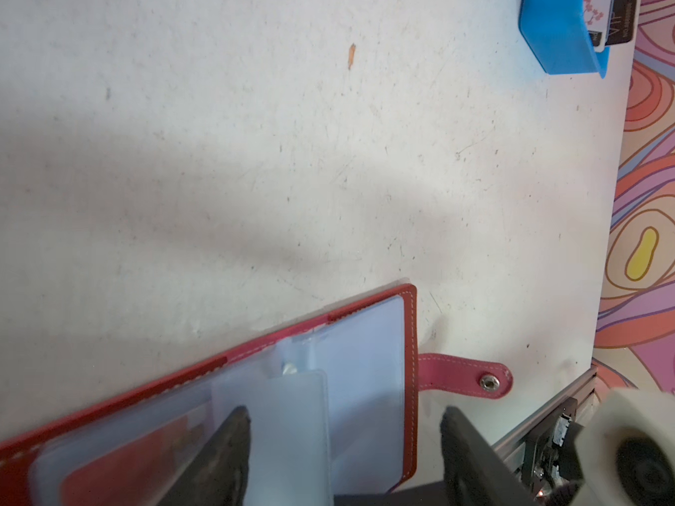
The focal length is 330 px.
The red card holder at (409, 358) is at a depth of 6.8 in.
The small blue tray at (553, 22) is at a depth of 8.1 in.
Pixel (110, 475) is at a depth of 3.6 in.
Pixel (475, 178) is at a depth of 8.3 in.
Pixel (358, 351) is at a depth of 5.7 in.
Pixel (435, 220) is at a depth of 7.3 in.
